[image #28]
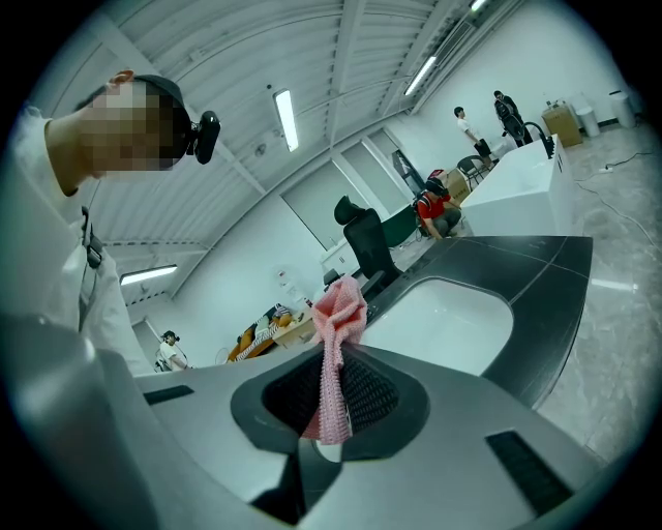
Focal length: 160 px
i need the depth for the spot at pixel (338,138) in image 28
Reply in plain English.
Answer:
It's about 330 cm away.
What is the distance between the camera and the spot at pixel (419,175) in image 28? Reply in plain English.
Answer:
386 cm, roughly.
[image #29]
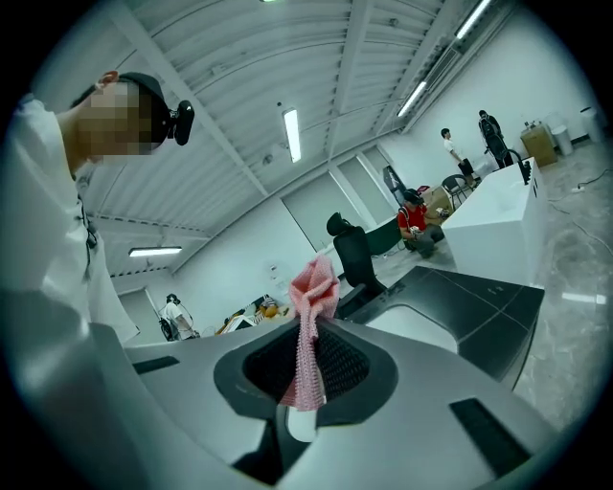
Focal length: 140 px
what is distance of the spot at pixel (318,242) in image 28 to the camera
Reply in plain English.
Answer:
356 cm.
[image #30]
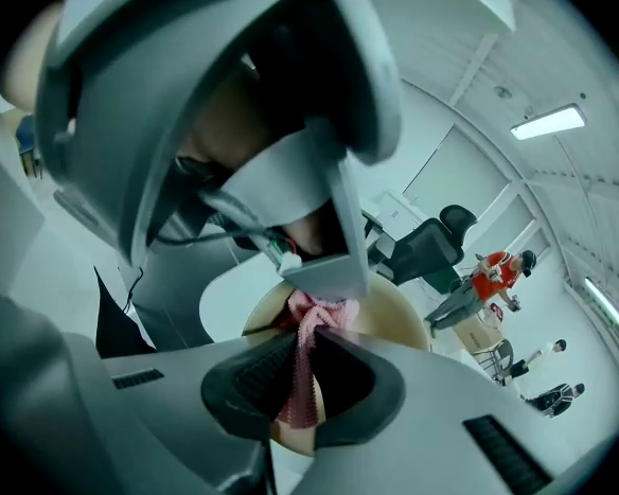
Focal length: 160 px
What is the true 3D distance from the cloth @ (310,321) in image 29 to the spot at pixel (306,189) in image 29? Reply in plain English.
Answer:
Approximately 406 cm.
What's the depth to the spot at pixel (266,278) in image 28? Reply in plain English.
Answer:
344 cm.
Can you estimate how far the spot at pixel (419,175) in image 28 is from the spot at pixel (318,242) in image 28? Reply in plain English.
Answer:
I'd say 356 cm.
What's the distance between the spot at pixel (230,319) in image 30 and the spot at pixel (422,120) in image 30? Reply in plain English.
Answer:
Straight line: 379 cm.
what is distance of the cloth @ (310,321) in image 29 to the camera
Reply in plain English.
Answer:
Around 10 cm.
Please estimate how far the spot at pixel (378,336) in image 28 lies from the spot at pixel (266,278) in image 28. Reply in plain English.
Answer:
My estimate is 347 cm.
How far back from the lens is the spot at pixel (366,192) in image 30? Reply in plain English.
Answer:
It's 314 cm away.
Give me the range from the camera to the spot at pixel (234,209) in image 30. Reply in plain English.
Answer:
Roughly 6 cm.
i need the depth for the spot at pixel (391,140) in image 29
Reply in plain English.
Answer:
That's 387 cm.
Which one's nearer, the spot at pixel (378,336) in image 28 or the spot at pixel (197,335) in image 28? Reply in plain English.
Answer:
The spot at pixel (378,336) in image 28 is nearer the lens.
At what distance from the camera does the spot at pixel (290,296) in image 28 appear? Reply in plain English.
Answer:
The depth is 342 cm.
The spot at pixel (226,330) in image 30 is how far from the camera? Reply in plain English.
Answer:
The camera is 26 cm from the spot at pixel (226,330) in image 30.
